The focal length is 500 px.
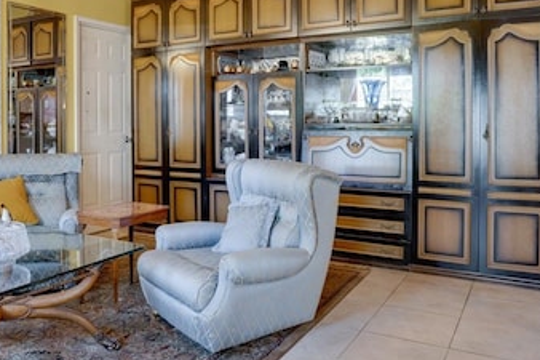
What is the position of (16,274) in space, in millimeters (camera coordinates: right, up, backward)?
(-1212, -448, -2345)

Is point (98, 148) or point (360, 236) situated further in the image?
point (98, 148)

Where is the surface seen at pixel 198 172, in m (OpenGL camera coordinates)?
(-0.73, 0.09, -5.08)

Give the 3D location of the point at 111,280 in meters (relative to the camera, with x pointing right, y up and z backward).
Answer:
(-1.20, -0.75, -3.76)

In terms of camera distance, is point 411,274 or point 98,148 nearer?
point 411,274

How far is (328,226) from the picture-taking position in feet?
9.86

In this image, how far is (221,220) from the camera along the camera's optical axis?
198 inches

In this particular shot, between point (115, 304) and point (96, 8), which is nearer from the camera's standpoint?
point (115, 304)

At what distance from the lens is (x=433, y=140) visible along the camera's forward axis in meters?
4.08

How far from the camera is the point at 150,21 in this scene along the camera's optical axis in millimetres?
5204

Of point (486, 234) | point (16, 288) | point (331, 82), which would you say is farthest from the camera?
point (331, 82)

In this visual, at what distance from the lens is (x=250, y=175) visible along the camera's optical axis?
10.6 ft

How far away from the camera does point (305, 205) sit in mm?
2897

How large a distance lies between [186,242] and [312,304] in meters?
0.84

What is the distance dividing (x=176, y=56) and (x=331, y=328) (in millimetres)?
3233

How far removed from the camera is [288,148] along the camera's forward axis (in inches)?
185

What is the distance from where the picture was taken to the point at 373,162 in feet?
14.1

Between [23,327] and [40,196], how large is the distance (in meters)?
1.20

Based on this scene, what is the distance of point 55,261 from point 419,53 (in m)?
3.09

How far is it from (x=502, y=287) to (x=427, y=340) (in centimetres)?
125

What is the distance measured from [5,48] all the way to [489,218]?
4.20 m

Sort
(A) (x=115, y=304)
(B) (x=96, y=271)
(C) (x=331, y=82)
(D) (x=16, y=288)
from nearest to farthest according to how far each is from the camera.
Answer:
(D) (x=16, y=288), (B) (x=96, y=271), (A) (x=115, y=304), (C) (x=331, y=82)

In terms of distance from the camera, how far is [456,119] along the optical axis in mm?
4003
